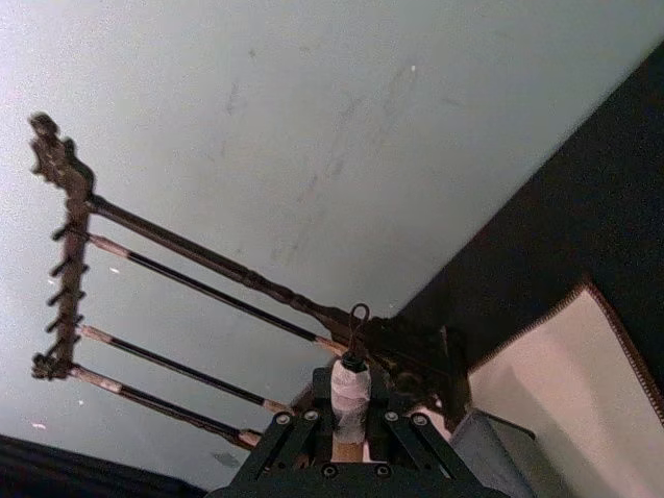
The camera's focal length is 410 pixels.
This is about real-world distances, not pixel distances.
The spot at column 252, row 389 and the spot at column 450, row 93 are 22 in apart.
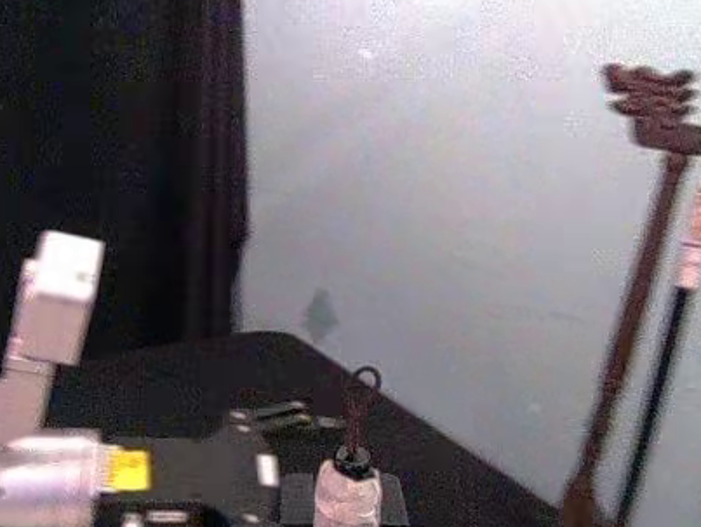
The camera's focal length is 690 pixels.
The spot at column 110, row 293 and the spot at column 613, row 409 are 29 in apart.
